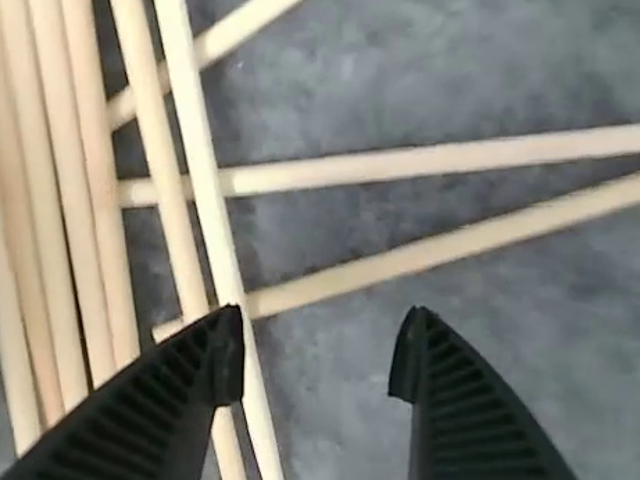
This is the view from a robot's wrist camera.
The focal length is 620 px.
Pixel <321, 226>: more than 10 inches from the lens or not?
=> no
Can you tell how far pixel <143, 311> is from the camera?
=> 5.6 inches or so.
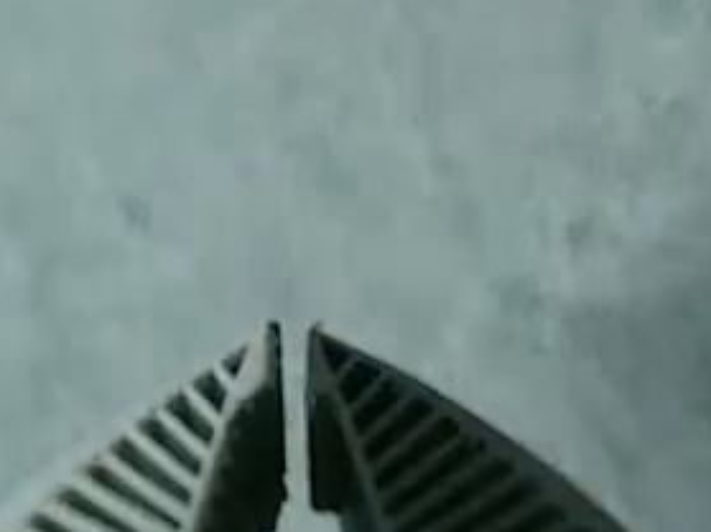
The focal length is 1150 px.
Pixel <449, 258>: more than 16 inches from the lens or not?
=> no
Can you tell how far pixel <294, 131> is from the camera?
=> 10.3 inches or so.
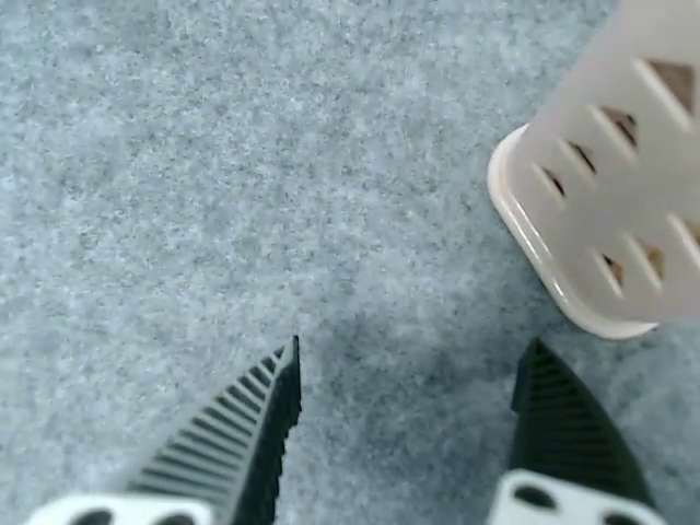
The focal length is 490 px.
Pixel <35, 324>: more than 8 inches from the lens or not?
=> no
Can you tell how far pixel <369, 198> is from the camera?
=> 5.5 inches or so.
